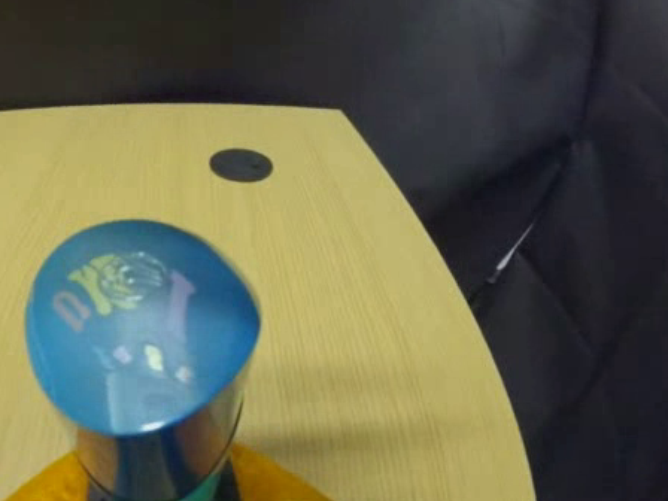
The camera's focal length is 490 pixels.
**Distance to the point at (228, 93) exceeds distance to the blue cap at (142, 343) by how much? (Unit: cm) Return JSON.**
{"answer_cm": 52.7}

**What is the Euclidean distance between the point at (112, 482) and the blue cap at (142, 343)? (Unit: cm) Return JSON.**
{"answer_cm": 3.8}

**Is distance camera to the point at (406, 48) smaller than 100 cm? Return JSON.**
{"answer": true}

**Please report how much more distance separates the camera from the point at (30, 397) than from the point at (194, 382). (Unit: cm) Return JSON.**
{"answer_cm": 15.1}

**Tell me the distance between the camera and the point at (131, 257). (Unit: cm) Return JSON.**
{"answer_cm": 7.2}

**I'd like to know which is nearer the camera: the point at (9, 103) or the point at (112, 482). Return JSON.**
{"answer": "point at (112, 482)"}

